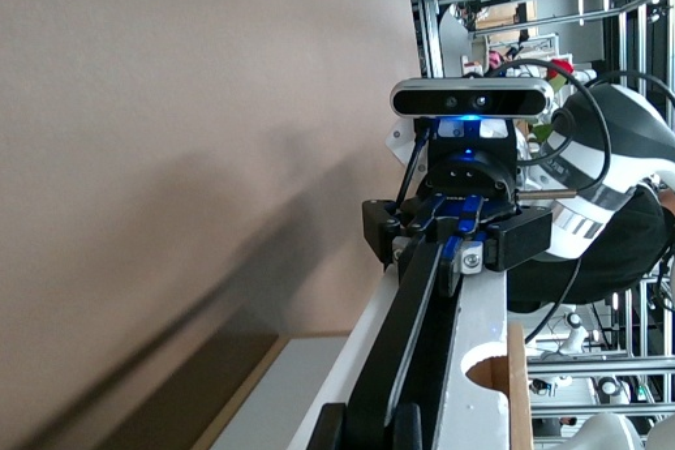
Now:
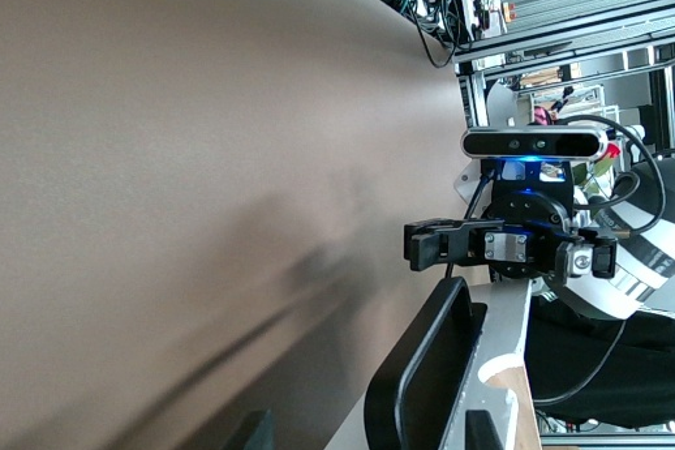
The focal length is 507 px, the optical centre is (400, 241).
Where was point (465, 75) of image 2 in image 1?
out of view
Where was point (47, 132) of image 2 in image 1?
out of view
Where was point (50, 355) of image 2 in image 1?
out of view
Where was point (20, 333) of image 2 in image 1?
out of view
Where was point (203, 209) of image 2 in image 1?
out of view
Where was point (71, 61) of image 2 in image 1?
out of view
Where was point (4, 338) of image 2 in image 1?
out of view
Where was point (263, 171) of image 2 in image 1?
out of view
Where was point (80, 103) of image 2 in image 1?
out of view
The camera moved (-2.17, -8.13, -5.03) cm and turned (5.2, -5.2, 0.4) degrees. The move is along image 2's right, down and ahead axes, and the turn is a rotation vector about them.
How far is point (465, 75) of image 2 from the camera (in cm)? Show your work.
Same point in image 1: out of view, so can't triangulate
Estimated depth ≈ 191.0 cm
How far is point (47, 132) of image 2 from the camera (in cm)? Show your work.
Same point in image 1: out of view, so can't triangulate
Estimated depth ≈ 22.3 cm
